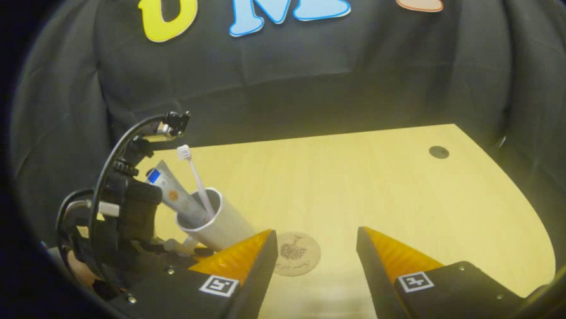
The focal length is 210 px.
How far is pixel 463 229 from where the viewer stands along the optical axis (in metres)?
0.227

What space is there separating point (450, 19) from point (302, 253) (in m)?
0.740

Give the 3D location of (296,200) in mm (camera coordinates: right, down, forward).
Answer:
(24, 89, 379)

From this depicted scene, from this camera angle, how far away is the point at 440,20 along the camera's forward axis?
304 millimetres

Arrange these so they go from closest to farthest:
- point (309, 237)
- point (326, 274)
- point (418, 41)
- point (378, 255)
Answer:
point (378, 255) → point (326, 274) → point (309, 237) → point (418, 41)

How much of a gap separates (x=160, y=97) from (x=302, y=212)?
0.689 m

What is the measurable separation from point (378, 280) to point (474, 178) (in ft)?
1.364

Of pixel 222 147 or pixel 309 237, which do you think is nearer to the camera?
pixel 309 237

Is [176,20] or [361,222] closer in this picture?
[361,222]

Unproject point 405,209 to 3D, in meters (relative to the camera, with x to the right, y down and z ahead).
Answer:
(0.212, 0.105, 0.305)

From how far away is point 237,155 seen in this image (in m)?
0.558

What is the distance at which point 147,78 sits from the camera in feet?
1.967

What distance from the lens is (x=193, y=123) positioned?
0.691 m

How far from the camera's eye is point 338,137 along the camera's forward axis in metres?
0.547

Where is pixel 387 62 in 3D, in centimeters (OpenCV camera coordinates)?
(27.5, -29.7, 43.8)

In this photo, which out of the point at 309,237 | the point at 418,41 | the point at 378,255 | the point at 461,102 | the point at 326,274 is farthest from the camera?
the point at 461,102

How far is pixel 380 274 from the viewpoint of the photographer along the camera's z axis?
86 mm

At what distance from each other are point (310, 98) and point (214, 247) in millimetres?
489

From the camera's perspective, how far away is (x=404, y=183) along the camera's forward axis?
1.155 feet

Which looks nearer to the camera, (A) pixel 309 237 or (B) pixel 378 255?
(B) pixel 378 255

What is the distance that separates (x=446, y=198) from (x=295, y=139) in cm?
42.1

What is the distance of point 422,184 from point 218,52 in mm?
668

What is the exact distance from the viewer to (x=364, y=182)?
1.259 ft
